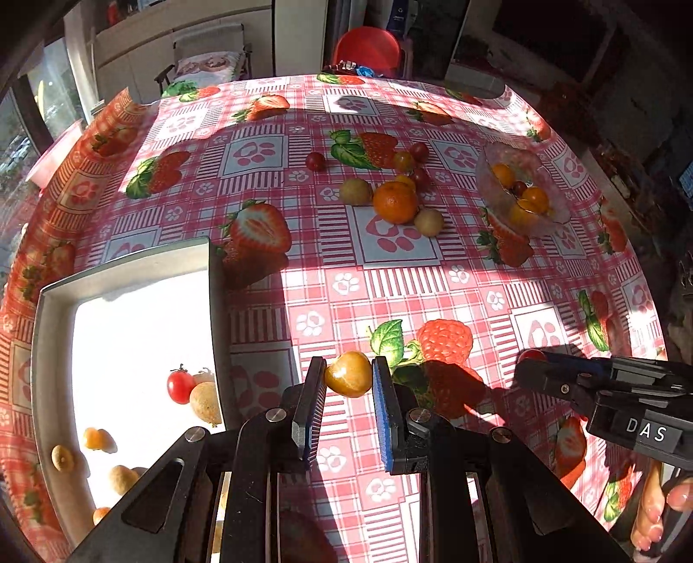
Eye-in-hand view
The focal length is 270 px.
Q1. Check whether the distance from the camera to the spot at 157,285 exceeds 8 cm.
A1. yes

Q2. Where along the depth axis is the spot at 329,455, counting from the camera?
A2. 15.0 cm

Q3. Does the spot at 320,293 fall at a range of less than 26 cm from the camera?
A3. yes

